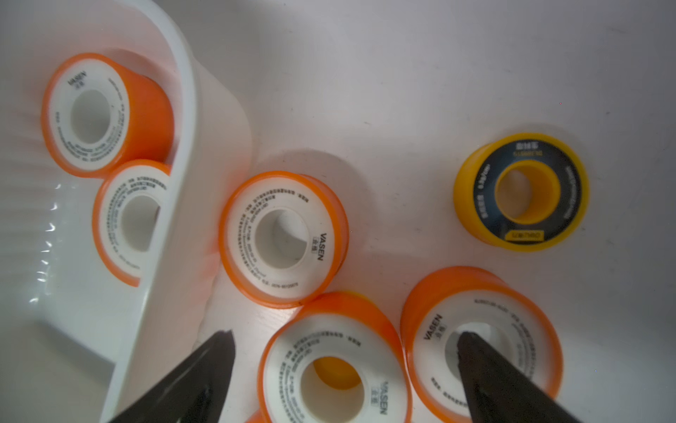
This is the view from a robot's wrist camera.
Would you say the surface at (465, 315) lies more than 20 centimeters from where the camera is?
A) Yes
B) No
Answer: B
which is nearer, the surface at (121, 61) or the surface at (570, 284)
A) the surface at (570, 284)
B) the surface at (121, 61)
Answer: A
What's the depth of the surface at (149, 108) in this frame?
A) 14.7 centimeters
B) 3.4 centimeters
C) 7.1 centimeters
Answer: A
